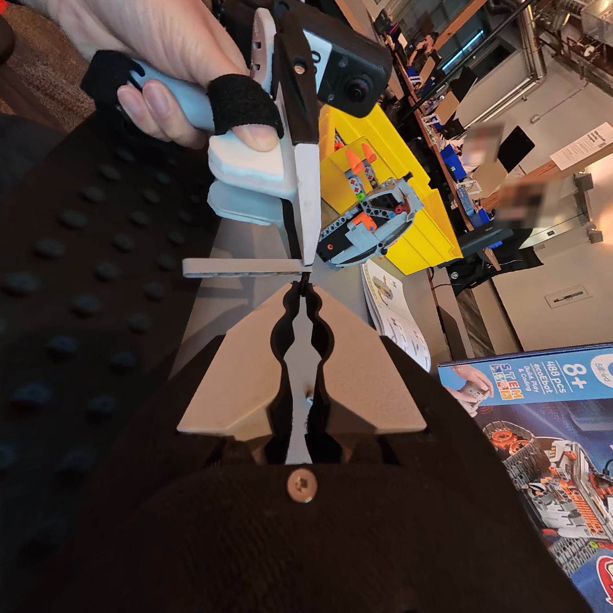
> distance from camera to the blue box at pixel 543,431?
311 mm
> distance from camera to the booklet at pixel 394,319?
364 mm
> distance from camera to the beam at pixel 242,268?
138 mm
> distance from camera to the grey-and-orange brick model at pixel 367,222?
269 mm
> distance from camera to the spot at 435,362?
452 mm
